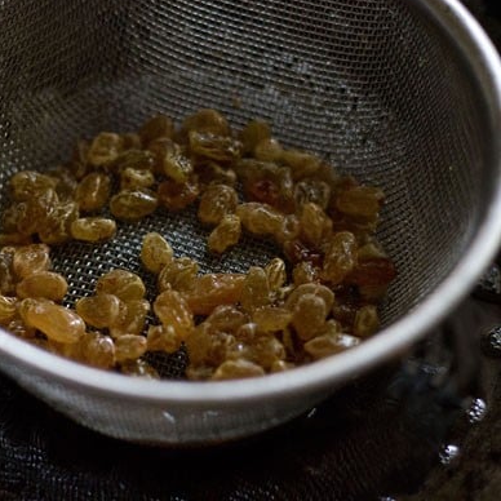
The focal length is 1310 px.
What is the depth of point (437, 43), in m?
0.283
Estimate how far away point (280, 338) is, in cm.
28.1
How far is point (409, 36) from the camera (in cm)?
29.3
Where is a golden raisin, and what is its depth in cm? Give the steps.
Location: (52, 319)
Edge pixels: (20, 304), (83, 335)
Apparent size = sqrt((83 - 20)^2 + (335 - 304)^2) = 70 px
Physical size ≈ 1.5 cm
Distance from the camera = focal length * physical size / apparent size = 1310 * 1.5 / 70 = 28.1 cm
